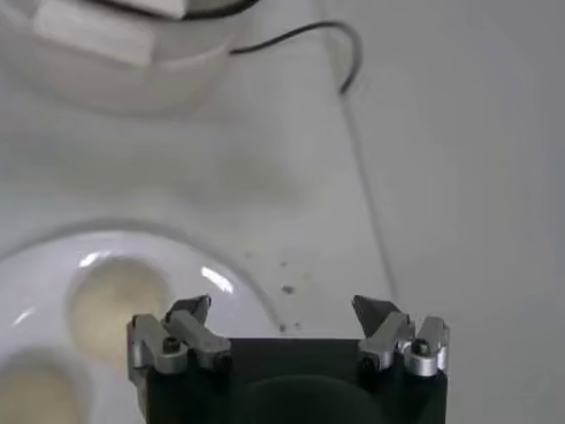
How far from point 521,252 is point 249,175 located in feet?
0.959

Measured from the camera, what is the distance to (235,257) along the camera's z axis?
369 mm

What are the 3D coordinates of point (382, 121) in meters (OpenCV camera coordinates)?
(0.139, -0.126, 0.533)

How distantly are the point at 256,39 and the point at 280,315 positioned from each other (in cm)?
34.3

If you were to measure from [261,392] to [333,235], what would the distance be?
32.1cm

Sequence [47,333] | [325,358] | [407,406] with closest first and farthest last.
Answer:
1. [407,406]
2. [325,358]
3. [47,333]

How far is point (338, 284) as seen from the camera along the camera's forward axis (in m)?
0.425

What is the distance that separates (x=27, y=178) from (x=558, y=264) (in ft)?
1.644

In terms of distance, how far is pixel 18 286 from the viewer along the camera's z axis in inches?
11.33

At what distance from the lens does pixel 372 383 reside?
140 mm

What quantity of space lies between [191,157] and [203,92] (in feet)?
0.277

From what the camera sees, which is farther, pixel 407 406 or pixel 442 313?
pixel 442 313

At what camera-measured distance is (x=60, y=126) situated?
350 mm

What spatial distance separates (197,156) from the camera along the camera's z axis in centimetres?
40.0

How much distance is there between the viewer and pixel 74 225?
323mm

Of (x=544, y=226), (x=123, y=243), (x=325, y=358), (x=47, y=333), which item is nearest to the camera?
(x=325, y=358)

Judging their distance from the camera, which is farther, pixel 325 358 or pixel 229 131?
pixel 229 131

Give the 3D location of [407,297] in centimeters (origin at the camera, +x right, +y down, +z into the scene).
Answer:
(14.8, 10.2, 45.3)

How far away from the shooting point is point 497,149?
41.4 centimetres

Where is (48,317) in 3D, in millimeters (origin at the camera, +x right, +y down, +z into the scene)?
(-189, 85, 294)

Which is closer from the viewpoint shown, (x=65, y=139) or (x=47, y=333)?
(x=47, y=333)

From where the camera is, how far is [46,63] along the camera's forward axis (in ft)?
1.189

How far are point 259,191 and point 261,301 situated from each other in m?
0.121
